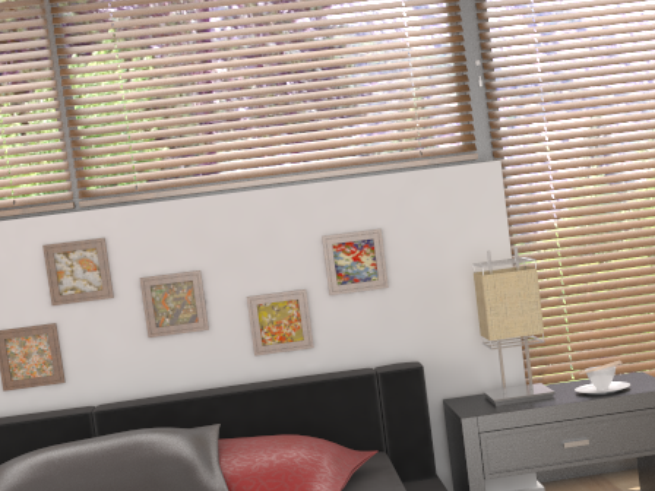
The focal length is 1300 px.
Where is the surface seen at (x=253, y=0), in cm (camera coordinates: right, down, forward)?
(-25, -85, 460)

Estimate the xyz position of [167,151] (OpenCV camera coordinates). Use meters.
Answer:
(-0.56, -0.33, 4.62)

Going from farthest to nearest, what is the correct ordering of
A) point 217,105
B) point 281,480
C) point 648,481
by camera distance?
point 217,105 > point 648,481 > point 281,480

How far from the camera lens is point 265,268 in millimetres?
4357

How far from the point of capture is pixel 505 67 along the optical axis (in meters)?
4.72

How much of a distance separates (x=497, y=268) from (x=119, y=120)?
1.41 meters

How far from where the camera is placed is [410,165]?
464 cm

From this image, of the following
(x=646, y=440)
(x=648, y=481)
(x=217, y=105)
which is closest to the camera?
(x=646, y=440)

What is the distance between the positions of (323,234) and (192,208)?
0.44m

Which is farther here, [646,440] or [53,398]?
[53,398]

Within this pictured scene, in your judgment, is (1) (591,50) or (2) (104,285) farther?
(1) (591,50)

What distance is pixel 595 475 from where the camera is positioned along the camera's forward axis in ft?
15.5

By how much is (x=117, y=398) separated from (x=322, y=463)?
0.95 meters

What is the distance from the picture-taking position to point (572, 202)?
185 inches

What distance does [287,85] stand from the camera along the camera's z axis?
464cm

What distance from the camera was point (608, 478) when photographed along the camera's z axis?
15.3ft

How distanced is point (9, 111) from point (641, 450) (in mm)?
2413

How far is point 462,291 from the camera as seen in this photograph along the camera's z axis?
440 cm

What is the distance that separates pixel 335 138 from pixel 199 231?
669 millimetres

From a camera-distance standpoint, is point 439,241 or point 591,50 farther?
point 591,50

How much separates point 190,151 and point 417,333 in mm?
1025

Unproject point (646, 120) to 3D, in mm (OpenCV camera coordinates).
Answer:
(1177, -460, 4757)

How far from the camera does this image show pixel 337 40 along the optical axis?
4.64 meters
